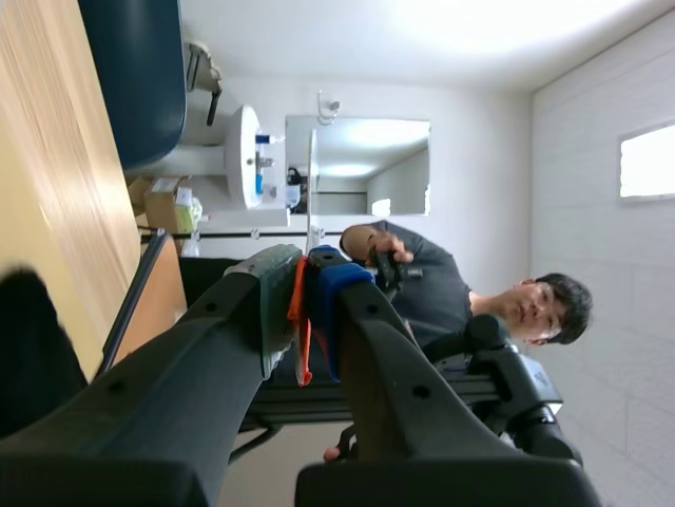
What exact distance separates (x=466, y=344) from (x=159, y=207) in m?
1.58

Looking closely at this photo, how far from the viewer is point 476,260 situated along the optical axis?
275.6 cm

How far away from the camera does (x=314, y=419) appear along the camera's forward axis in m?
0.81

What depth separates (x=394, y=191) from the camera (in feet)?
10.31

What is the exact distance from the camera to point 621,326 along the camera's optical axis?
2.00 m

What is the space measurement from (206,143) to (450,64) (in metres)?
1.49

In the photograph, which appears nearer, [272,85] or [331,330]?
[331,330]

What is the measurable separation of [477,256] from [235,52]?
1.95 meters

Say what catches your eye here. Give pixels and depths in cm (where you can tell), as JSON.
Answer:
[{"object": "white disc", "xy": [313, 180]}, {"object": "person", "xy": [454, 297], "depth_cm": 111.8}, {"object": "orange strip", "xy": [301, 318], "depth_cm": 11.4}]

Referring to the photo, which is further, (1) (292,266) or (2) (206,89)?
(2) (206,89)

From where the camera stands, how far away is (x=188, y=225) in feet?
6.50

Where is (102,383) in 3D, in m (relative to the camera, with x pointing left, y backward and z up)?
(0.037, -0.063, -0.021)

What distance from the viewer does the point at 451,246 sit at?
2748 mm

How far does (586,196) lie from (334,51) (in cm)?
158.9

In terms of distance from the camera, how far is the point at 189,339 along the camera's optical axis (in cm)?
7.5

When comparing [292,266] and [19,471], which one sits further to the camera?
[292,266]

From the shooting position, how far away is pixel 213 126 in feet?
8.19

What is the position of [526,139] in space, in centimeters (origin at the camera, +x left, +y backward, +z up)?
(-121.5, -272.1, 73.6)
